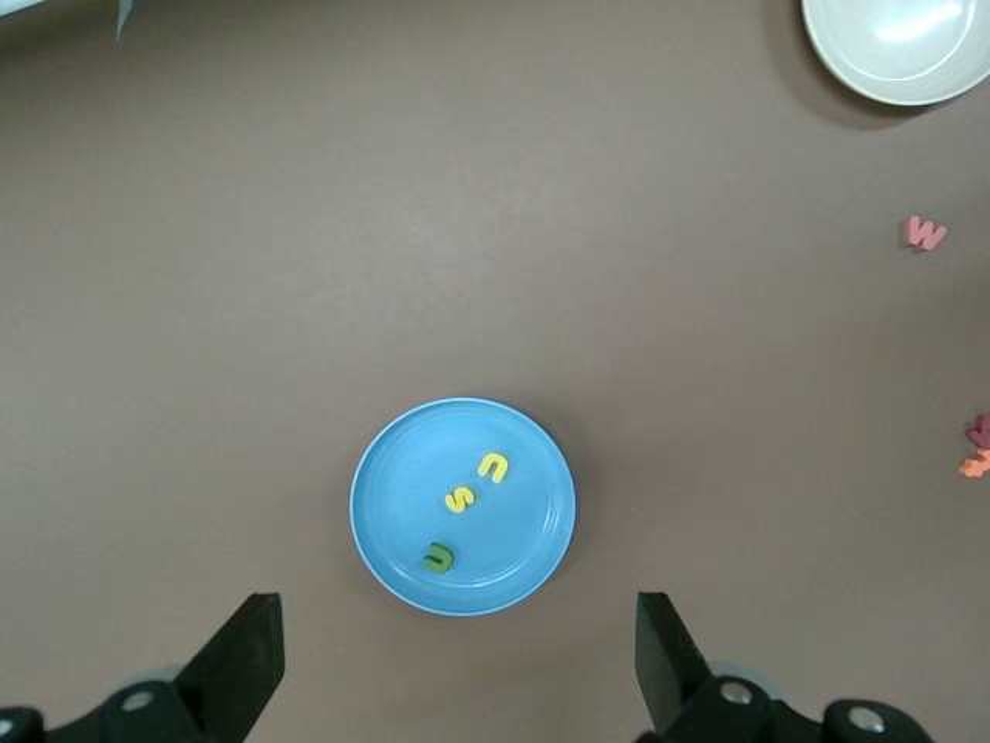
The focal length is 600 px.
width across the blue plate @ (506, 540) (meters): 0.197
